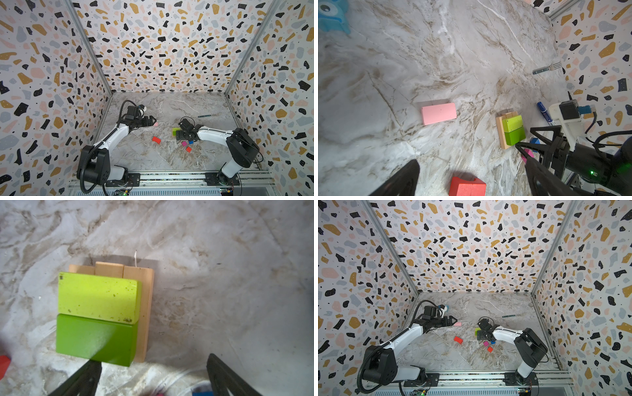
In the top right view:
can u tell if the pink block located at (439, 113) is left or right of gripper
left
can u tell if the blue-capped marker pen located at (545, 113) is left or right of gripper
right
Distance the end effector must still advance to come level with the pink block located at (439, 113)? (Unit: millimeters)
110
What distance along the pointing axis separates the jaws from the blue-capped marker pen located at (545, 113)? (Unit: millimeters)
278
